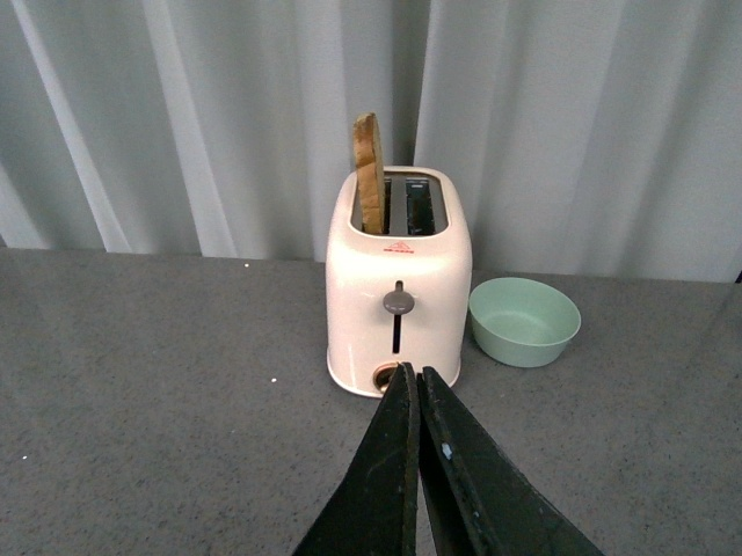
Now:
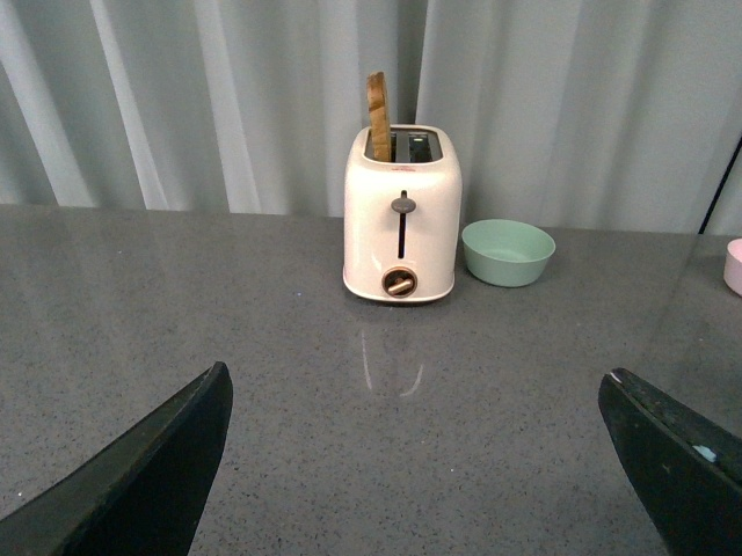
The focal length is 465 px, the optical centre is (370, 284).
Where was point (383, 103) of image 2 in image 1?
[373, 158]
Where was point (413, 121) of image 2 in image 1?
[411, 158]
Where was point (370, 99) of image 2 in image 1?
[357, 153]
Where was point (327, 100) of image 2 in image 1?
[309, 133]
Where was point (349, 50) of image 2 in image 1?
[334, 78]
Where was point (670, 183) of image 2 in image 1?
[711, 228]
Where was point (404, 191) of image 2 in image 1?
[399, 282]
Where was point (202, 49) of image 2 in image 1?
[157, 74]
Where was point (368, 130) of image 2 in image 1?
[355, 184]
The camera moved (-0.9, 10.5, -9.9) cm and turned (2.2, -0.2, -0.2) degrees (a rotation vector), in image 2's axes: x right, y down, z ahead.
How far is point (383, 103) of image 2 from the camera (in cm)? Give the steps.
Match in image 1: (373, 158)
Lens distortion: small
Corrected for the turn = (373, 158) rotated by (-2.2, 0.2, 0.2) degrees = (375, 177)
Parallax in y = 177 − 103 = 74 px
Pixels from centre = 177 − 284 = -107 px
Depth = (focal length × move down − pixels from centre × move ahead) / parallax = (465 × 10.5 − (-107) × (-9.9)) / 74 = (4882.5 − 1059.3) / 74 = 3823.2 / 74 = 51.7 cm
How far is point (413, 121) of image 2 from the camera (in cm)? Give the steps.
Match in image 1: (411, 158)
Lens distortion: small
Corrected for the turn = (411, 158) rotated by (-2.2, 0.2, 0.2) degrees = (413, 177)
Parallax in y = 177 − 121 = 56 px
Pixels from centre = 177 − 284 = -107 px
Depth = (focal length × move down − pixels from centre × move ahead) / parallax = (465 × 10.5 − (-107) × (-9.9)) / 56 = (4882.5 − 1059.3) / 56 = 3823.2 / 56 = 68.3 cm
